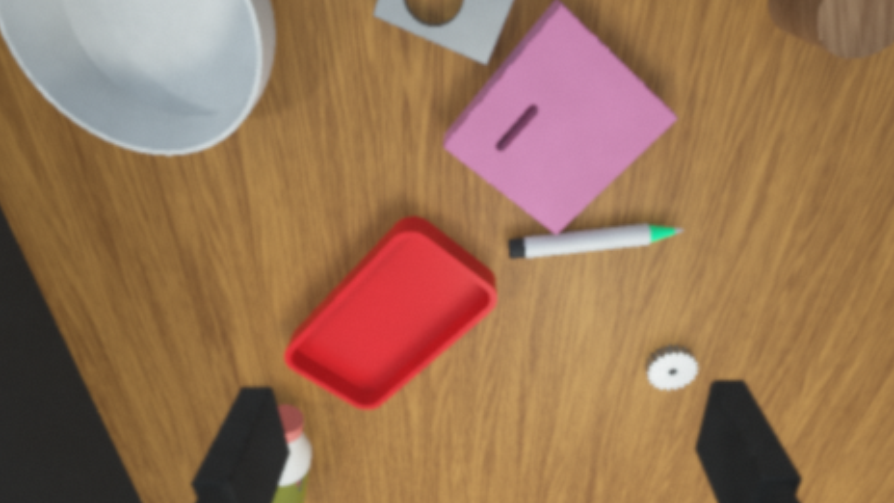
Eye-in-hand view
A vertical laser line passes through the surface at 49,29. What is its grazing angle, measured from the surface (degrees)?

approximately 10 degrees

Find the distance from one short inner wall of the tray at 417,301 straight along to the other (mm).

approximately 151 mm

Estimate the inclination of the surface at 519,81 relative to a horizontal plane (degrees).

approximately 0 degrees

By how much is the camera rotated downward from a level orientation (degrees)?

approximately 59 degrees

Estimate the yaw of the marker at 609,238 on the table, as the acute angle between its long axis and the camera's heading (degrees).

approximately 77 degrees

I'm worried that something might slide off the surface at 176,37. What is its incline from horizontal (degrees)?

approximately 0 degrees

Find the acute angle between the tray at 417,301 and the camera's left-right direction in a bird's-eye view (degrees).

approximately 49 degrees

